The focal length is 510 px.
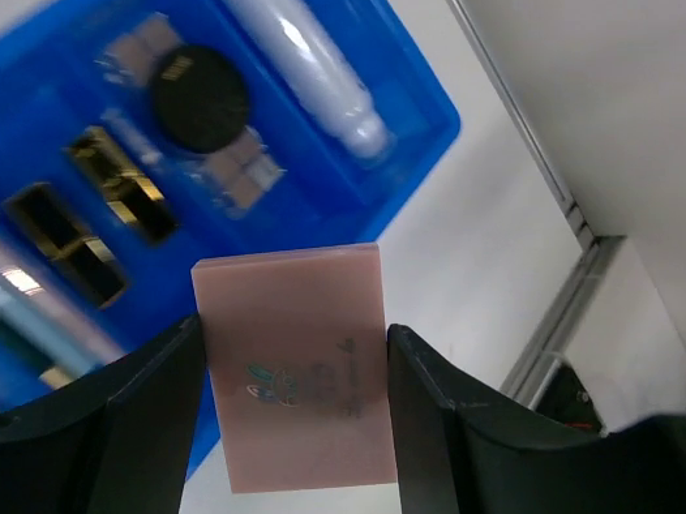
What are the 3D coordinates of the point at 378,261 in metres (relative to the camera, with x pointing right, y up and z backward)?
(0.009, -0.001, -0.136)

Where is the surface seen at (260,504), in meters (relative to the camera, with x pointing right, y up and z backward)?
(-0.059, -0.175, -0.353)

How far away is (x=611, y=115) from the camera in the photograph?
1.778 ft

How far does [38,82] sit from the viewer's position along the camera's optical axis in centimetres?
26.2

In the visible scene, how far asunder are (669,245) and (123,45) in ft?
1.99

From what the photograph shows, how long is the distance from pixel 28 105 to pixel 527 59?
1.557ft

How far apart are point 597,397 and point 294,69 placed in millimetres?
490

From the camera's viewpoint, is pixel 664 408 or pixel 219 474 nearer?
pixel 219 474

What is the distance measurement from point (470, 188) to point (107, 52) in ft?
1.06

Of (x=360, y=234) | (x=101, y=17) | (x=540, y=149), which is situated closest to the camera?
(x=101, y=17)

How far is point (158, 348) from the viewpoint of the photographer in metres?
0.11

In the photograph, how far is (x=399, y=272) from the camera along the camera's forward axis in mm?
433

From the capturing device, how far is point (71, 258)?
26.9 centimetres

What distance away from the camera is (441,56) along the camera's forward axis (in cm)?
47.1

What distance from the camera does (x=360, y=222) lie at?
323 millimetres

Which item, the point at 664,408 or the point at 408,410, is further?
the point at 664,408

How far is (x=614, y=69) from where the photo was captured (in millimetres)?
508

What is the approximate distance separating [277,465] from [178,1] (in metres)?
0.27

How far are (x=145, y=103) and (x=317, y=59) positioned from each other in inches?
4.67

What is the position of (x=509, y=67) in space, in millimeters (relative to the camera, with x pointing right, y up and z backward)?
(178, 203, -565)

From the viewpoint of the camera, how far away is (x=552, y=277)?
1.829 ft

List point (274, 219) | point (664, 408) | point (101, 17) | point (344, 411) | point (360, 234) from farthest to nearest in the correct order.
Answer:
1. point (664, 408)
2. point (274, 219)
3. point (360, 234)
4. point (101, 17)
5. point (344, 411)

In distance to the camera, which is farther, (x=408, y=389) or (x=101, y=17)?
(x=101, y=17)
